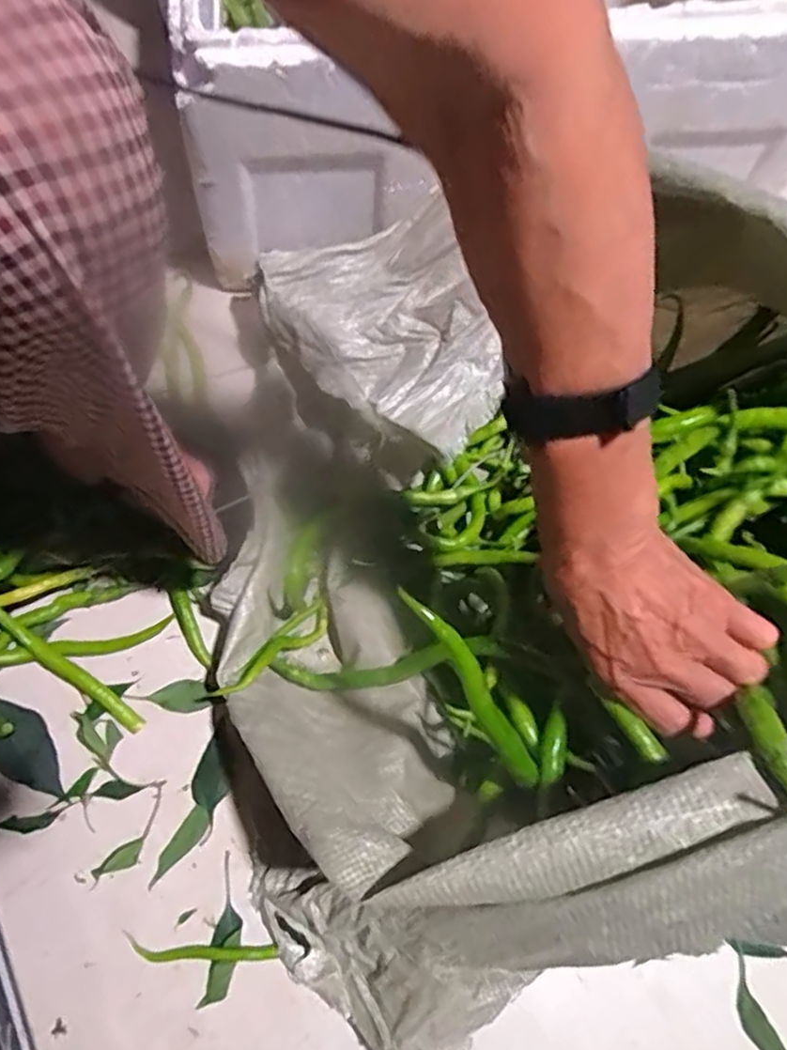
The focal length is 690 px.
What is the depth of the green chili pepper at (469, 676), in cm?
38.6
